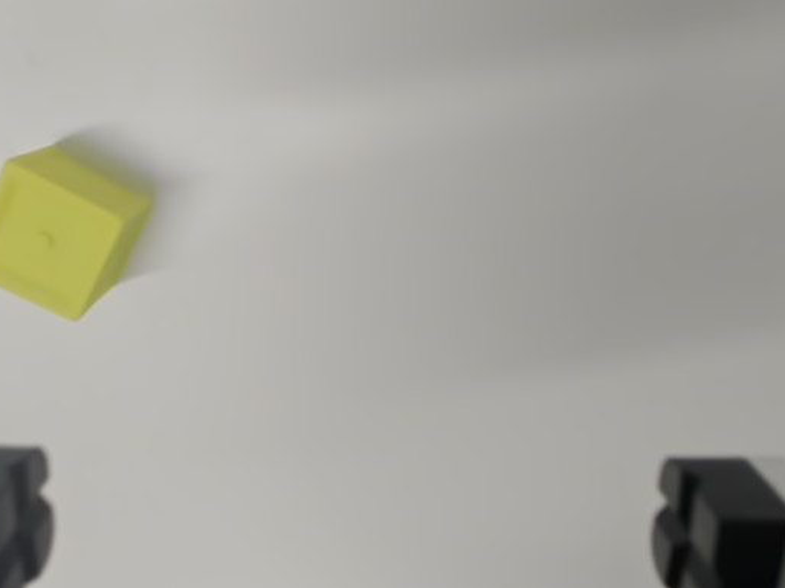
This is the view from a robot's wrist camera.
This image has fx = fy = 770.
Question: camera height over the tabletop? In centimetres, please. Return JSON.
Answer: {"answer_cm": 38.4}

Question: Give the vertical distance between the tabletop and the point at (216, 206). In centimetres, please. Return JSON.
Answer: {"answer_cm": 0.0}

